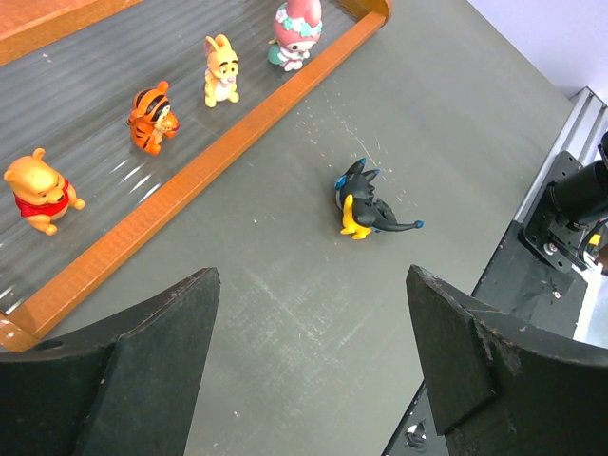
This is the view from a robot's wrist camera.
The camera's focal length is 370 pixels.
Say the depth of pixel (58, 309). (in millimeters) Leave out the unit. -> 210
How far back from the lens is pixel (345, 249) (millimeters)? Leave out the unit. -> 328
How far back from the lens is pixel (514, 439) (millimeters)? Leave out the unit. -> 72
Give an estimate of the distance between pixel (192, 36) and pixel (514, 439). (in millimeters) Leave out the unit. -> 390
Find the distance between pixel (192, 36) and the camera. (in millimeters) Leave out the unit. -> 352
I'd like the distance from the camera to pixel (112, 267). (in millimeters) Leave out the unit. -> 231
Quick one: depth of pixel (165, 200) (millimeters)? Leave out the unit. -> 260
